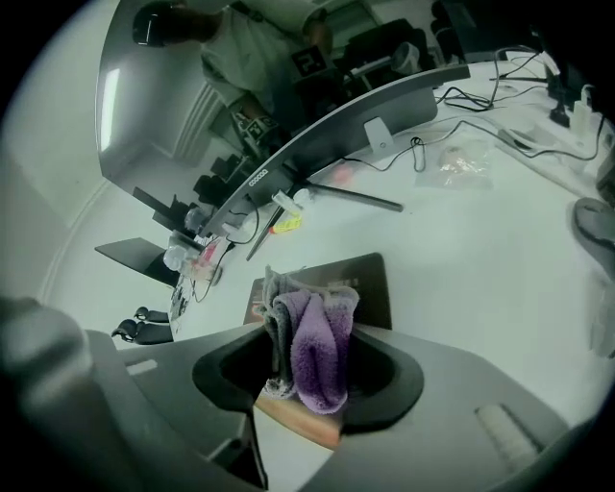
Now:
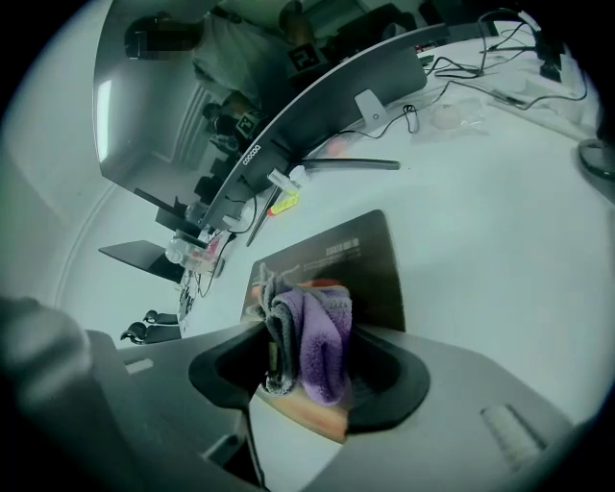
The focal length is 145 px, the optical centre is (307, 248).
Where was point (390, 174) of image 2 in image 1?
[392, 215]
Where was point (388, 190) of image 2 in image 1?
[388, 233]
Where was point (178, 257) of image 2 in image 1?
[176, 264]
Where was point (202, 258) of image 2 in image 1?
[199, 266]
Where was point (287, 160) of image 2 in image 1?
[292, 181]
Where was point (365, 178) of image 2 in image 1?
[368, 215]
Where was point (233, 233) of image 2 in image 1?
[233, 243]
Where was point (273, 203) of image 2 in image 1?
[275, 221]
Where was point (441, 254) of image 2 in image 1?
[427, 304]
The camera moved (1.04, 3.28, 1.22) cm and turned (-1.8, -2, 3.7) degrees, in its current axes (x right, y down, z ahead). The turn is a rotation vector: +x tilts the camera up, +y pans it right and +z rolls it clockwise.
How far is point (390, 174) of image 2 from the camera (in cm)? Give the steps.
Same point in image 1: (392, 215)
Lens distortion: too large to triangulate
Depth ~ 13.9 cm
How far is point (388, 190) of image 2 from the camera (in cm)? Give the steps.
Same point in image 1: (388, 233)
Lens distortion: too large to triangulate
Depth ~ 13.3 cm
